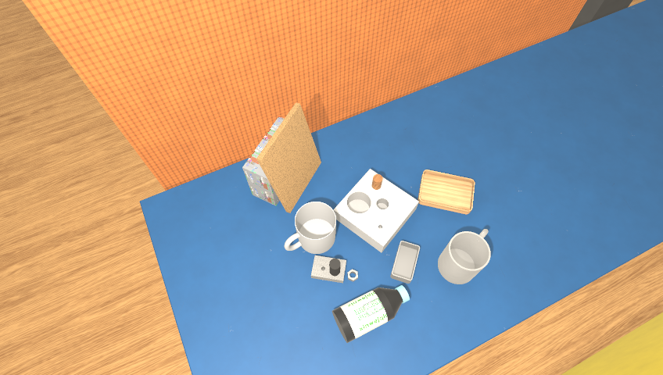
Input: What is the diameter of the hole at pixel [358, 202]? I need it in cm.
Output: 4.9 centimeters
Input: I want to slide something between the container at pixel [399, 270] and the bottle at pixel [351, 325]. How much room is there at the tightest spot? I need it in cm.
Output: 1.8 centimeters
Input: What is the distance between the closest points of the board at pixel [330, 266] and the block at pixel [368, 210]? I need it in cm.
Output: 6.0 centimeters
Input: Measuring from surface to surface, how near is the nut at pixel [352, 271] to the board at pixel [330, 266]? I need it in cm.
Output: 0.6 centimeters
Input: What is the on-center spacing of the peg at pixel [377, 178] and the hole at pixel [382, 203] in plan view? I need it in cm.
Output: 4.3 centimeters
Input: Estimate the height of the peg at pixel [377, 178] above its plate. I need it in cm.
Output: 3.1 centimeters
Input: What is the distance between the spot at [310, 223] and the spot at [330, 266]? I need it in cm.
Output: 12.6 centimeters
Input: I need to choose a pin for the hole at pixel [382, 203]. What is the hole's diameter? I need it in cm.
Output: 2.5 centimeters
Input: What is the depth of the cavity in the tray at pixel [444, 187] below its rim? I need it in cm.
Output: 1.3 centimeters
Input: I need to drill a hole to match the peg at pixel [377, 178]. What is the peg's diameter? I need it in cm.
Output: 1.9 centimeters
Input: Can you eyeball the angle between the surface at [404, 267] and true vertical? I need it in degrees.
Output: 90°
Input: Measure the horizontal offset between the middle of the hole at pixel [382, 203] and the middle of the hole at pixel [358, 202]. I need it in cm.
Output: 4.8 centimeters
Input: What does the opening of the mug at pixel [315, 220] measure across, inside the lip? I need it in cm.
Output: 7.6 centimeters
